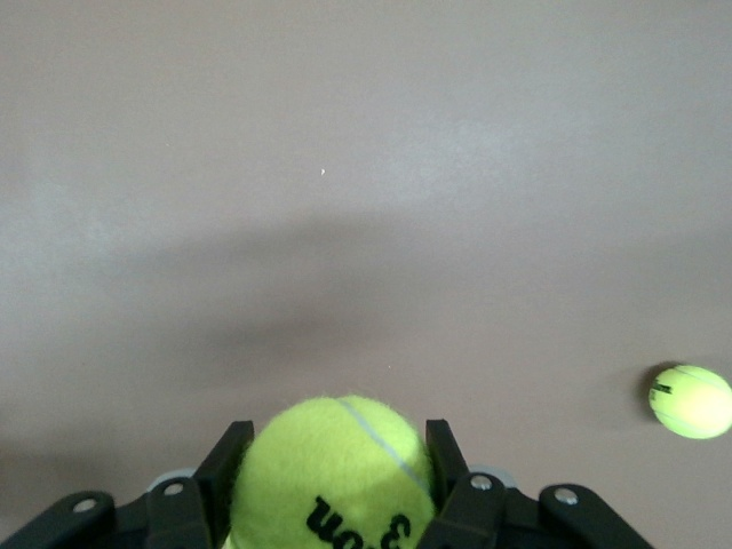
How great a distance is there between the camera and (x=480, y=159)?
42.2cm

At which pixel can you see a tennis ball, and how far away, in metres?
(335, 469), 0.117 metres

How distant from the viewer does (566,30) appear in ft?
1.313

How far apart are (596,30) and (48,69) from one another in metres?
0.510

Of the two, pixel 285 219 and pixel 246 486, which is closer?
pixel 246 486

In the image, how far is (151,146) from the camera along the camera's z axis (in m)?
0.425

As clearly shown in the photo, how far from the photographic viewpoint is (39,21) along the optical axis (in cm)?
40.6

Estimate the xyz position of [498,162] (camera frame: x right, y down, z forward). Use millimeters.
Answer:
(124, -109, 423)

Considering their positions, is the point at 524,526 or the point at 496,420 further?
the point at 496,420

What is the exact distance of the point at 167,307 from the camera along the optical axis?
17.83 inches

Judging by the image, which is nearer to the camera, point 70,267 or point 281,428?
point 281,428

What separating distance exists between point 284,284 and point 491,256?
20.8 cm

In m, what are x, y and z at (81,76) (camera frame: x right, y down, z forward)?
(-0.271, -0.189, 0.414)

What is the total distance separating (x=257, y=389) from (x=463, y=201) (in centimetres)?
28.6

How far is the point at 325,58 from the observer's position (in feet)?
1.340

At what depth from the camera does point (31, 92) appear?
0.417 m

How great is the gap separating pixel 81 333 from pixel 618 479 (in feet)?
1.958

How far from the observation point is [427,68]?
0.408 meters
